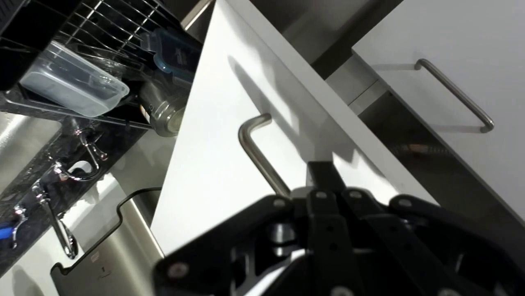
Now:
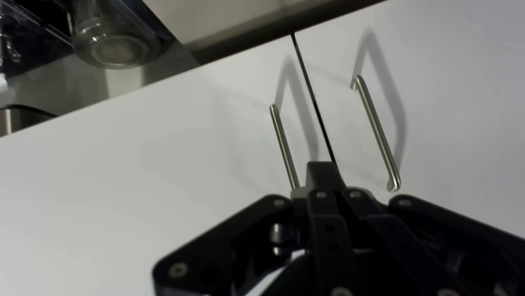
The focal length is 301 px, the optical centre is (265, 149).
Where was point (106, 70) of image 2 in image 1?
[176, 136]
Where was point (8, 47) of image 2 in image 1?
[96, 151]
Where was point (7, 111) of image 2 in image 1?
[131, 200]
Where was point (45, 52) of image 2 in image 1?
[121, 143]
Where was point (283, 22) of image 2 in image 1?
[339, 45]
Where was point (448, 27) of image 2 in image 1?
out of view
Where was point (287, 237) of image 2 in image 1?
on the gripper
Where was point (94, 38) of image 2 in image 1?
[168, 117]
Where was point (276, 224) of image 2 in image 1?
on the gripper
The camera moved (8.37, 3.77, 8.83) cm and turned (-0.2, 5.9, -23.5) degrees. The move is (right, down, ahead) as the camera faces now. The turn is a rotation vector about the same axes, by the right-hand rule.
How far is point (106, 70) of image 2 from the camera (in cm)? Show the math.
Same point in image 1: (176, 136)
Lens distortion: small
Corrected for the turn = (176, 136) rotated by (0.2, -5.9, 23.5) degrees = (155, 92)
Shift in x = 155 - 106 = 49 px
Pixels from centre = 155 - 265 = -110 px
Depth = (focal length · move right - pixels from centre · move ahead) / shift = (301 · 8.37 - (-110) · 8.83) / 49 = (2519.37 - (-971.3)) / 49 = 3490.67 / 49 = 71.2 cm
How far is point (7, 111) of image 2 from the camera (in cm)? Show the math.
Same point in image 1: (131, 200)
Lens distortion: small
Corrected for the turn = (131, 200) rotated by (0.2, -5.9, 23.5) degrees = (83, 134)
Shift in x = 83 - 7 = 76 px
Pixels from centre = 83 - 265 = -182 px
Depth = (focal length · move right - pixels from centre · move ahead) / shift = (301 · 8.37 - (-182) · 8.83) / 76 = (2519.37 - (-1607.06)) / 76 = 4126.43 / 76 = 54.3 cm
